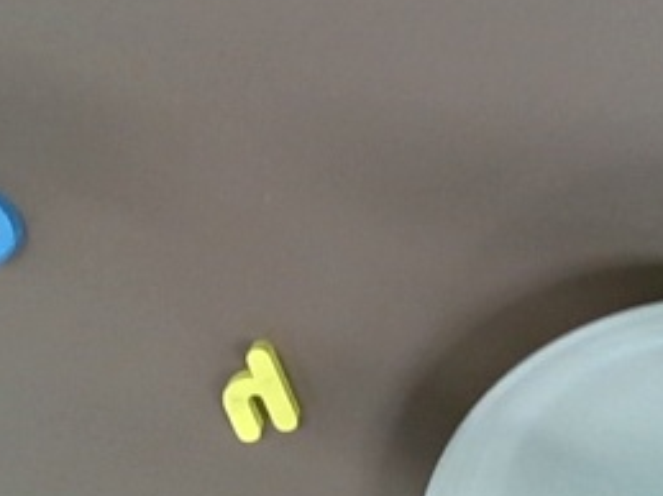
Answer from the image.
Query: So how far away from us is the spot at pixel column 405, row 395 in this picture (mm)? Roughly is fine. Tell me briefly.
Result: Roughly 355 mm from the viewpoint.
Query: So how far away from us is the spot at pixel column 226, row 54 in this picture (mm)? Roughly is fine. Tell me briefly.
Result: About 320 mm.
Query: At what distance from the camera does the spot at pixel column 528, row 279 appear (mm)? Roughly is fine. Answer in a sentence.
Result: The camera is 337 mm from the spot at pixel column 528, row 279.
